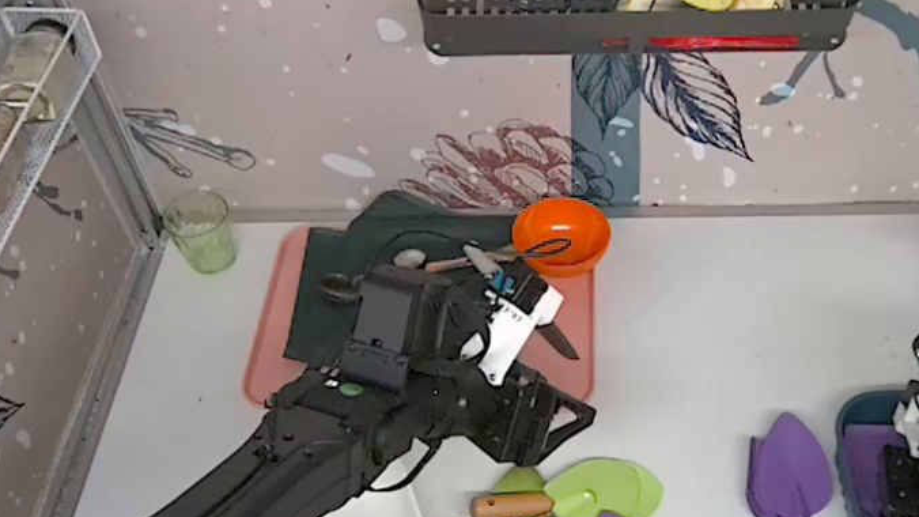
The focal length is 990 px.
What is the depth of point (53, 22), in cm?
91.6
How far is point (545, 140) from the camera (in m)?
1.22
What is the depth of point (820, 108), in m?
1.19
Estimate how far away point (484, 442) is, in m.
0.78
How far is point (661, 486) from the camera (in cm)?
99.6
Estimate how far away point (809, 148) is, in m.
1.23
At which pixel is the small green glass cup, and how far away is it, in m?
(200, 219), 1.180 m
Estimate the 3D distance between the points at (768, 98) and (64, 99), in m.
0.76
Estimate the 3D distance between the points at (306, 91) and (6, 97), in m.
0.36
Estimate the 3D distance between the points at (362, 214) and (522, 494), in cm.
45.4
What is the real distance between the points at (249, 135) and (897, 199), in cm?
81.9
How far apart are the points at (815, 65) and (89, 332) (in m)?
0.90
